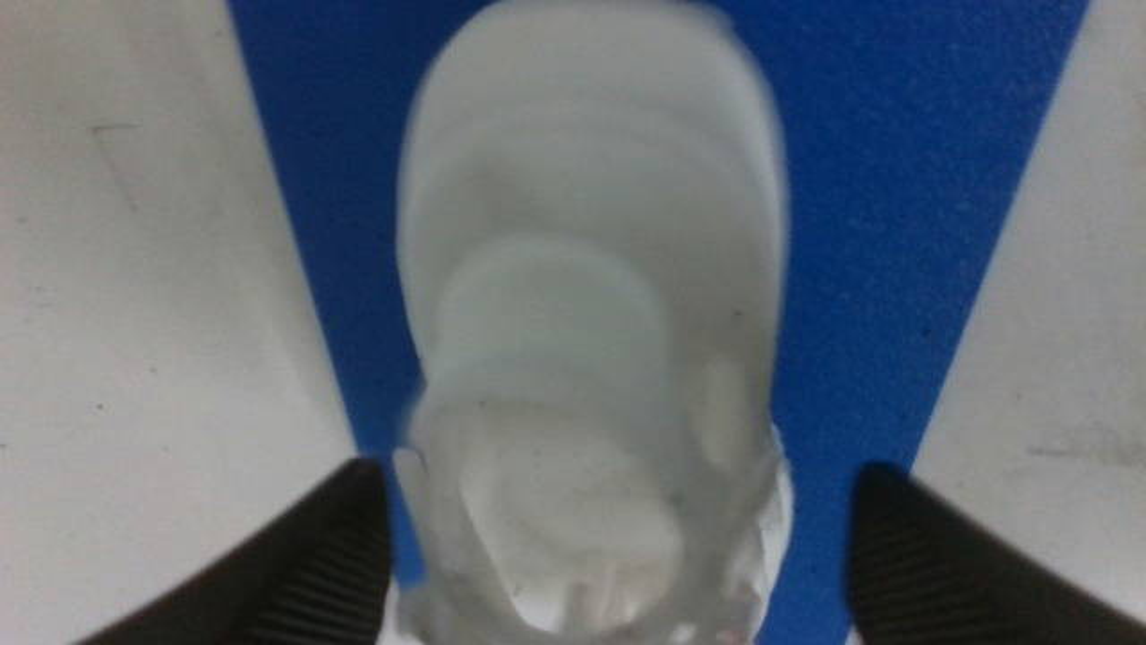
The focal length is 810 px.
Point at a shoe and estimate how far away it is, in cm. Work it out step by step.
Position in the image: (591, 341)
Edge pixels: (409, 322), (778, 322)
Apparent span = 778 - 409 = 369 px
Physical span ~ 6.2 cm
Distance from the camera = focal length * physical span / apparent span = 810 * 6.2 / 369 = 13.6 cm
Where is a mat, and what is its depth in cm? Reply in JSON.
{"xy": [897, 214], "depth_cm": 11.9}
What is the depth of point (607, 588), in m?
0.129
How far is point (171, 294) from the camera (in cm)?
14.7
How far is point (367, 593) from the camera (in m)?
0.111
